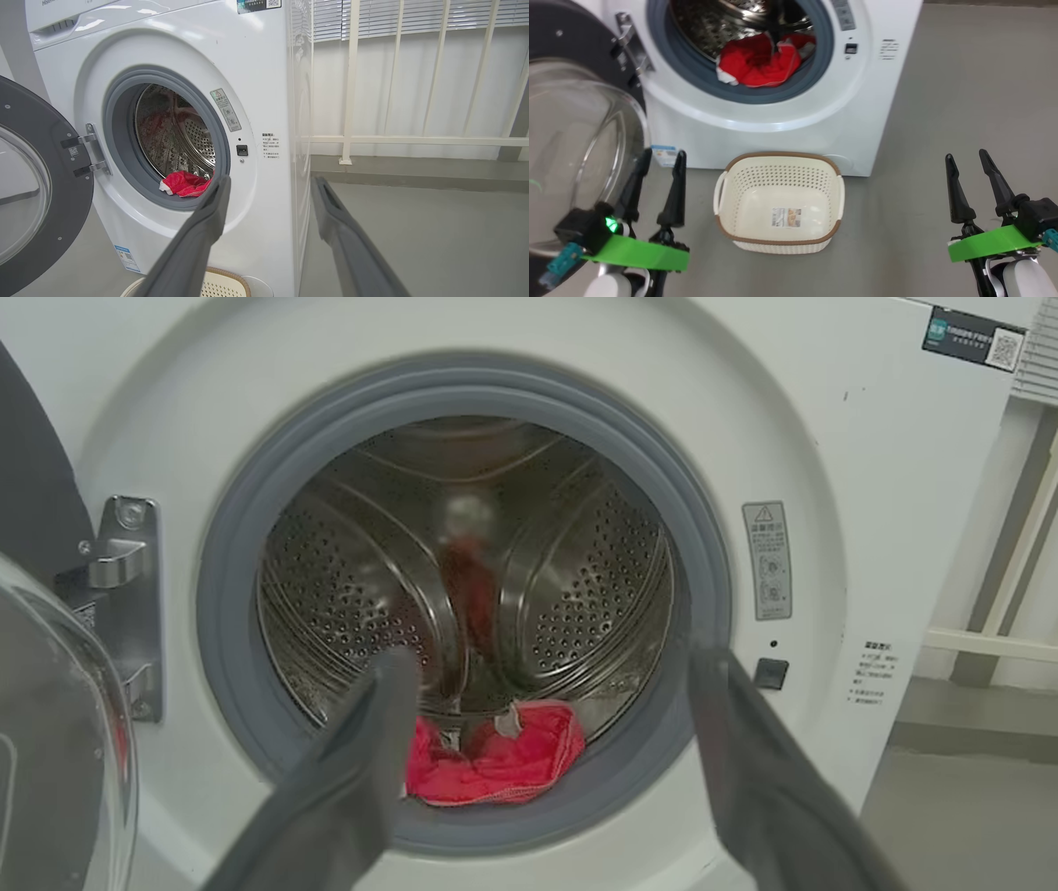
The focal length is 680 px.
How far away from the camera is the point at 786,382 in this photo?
38.2 cm

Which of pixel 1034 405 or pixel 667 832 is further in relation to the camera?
pixel 1034 405

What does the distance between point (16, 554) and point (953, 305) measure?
0.496 metres

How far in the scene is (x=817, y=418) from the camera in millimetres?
391

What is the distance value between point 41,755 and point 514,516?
0.566m

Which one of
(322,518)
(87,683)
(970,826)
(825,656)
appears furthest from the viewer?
(970,826)

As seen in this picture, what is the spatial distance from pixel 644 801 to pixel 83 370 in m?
0.432

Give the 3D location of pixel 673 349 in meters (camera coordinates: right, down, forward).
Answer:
(0.084, -0.139, 0.385)

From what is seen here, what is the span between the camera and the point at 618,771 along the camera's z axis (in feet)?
1.568

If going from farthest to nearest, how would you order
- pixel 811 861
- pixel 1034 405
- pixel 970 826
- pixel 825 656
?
pixel 1034 405 → pixel 970 826 → pixel 825 656 → pixel 811 861

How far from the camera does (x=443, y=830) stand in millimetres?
480

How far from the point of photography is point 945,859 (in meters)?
1.085

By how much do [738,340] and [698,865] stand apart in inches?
14.32

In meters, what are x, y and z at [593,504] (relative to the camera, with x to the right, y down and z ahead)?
(0.075, -0.101, 0.778)

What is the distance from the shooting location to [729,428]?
0.405 meters

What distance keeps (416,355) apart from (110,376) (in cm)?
15.5

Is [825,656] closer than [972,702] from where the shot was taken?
Yes

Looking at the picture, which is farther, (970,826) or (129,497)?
(970,826)

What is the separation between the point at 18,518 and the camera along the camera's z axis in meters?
0.289

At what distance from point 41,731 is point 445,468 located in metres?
0.542

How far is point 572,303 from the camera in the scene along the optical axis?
1.224 ft

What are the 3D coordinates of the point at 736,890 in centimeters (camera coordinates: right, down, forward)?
(15.8, 22.5, 49.8)

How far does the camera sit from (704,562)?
428 mm
